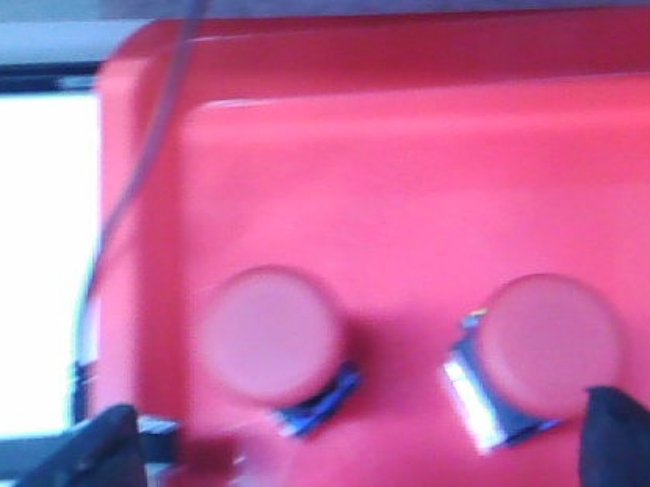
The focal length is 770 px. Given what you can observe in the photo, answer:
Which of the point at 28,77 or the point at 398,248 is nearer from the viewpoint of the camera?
the point at 398,248

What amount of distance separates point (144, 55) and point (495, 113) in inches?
5.33

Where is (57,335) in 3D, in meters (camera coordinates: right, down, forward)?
(-0.096, 0.033, 0.281)

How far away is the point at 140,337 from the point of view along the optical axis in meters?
0.250

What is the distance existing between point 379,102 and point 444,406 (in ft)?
0.396

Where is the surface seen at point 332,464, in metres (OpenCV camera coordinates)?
(0.003, 0.075, 0.261)

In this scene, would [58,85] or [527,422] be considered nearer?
[527,422]

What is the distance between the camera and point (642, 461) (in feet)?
0.301

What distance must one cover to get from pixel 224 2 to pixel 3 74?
121mm

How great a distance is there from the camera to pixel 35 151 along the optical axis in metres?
0.307

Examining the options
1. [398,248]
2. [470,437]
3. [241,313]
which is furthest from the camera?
[398,248]

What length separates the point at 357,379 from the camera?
257 millimetres

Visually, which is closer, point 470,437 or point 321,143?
point 470,437

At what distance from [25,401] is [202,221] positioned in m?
0.088

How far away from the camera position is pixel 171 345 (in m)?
0.267

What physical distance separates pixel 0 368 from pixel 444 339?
15.7 centimetres

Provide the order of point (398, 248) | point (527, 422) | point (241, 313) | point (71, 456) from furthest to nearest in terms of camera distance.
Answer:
1. point (398, 248)
2. point (527, 422)
3. point (241, 313)
4. point (71, 456)

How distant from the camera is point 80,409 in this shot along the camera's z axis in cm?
24.9

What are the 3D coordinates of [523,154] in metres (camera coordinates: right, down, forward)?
(0.078, -0.035, 0.299)

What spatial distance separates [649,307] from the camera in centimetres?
27.7

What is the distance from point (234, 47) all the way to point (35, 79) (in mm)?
90

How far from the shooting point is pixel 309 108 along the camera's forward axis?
30.6 centimetres

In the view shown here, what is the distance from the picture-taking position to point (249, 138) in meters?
0.304
